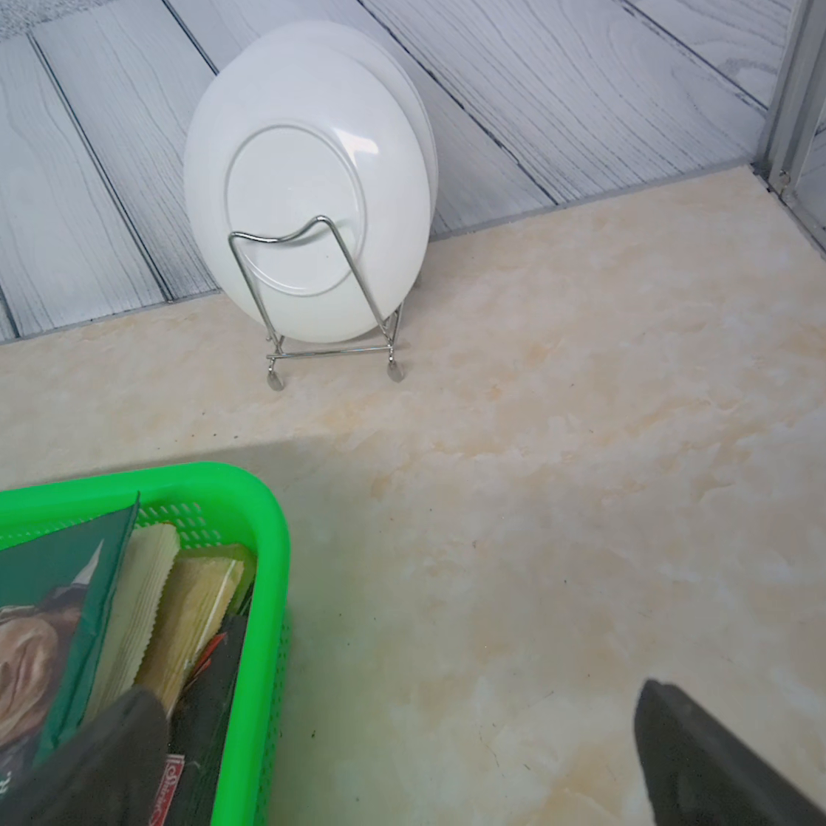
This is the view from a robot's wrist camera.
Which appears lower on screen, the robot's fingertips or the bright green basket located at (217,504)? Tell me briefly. In the 2D image, the robot's fingertips appear lower than the bright green basket located at (217,504).
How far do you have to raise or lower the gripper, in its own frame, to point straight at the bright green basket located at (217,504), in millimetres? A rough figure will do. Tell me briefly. You'd move 81 mm down.
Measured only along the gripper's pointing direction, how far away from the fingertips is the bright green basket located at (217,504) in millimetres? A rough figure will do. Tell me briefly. That'd be 166 mm.
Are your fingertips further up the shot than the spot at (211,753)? Yes.
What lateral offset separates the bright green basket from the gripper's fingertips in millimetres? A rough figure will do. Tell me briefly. From here, 106 mm to the left.
